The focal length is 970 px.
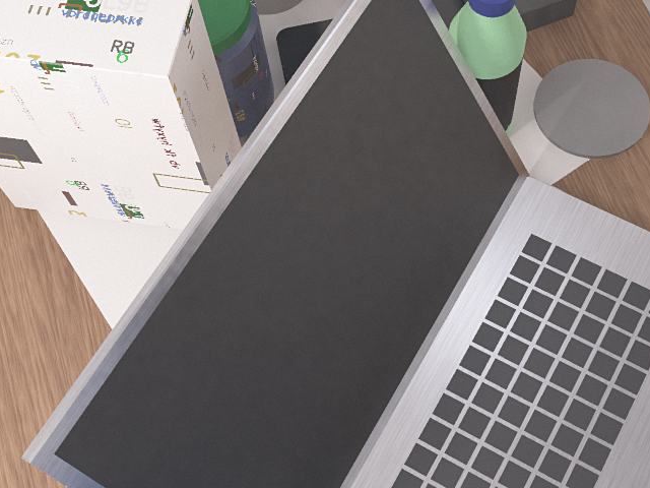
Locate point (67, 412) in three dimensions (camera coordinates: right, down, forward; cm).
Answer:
(-12.1, 7.9, 46.3)

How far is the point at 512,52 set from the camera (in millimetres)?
630

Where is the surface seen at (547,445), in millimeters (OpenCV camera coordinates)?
(143, 130, 621)

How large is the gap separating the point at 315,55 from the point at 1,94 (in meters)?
0.194

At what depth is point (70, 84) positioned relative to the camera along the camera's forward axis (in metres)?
0.564

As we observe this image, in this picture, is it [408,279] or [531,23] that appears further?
[531,23]

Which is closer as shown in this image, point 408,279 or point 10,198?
point 408,279

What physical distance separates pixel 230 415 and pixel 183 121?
17.4 centimetres

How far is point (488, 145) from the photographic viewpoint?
0.664 metres

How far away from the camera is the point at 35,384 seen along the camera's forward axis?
2.231 feet

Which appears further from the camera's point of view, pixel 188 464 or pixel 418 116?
pixel 418 116

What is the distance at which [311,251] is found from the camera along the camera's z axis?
560 mm

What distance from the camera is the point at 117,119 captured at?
23.23 inches

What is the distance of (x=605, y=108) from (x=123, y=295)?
1.265ft

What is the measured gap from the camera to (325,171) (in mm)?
557

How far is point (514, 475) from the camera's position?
24.17 inches

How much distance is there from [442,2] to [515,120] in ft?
0.395

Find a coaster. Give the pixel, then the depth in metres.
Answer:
(591, 108), 0.736 metres
